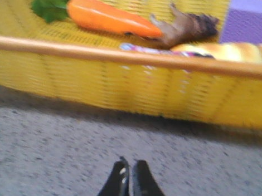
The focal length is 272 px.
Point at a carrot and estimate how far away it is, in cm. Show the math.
Pixel: (109, 16)
Endpoints: (110, 32), (118, 9)
Span in the image = √((118 - 110)² + (32 - 9)²) = 24 px
True span ≈ 3.2 cm
Distance from the camera = focal length · true span / span in the image = 272 · 3.2 / 24 = 36.3 cm
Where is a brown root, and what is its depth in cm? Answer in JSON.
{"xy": [188, 29], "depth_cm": 36.8}
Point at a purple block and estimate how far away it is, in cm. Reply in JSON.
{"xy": [251, 20], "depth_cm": 32.3}
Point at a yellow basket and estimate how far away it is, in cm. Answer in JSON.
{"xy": [115, 81], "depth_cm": 19.8}
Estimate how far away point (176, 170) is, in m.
0.191
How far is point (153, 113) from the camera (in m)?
0.229
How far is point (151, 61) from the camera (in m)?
0.172
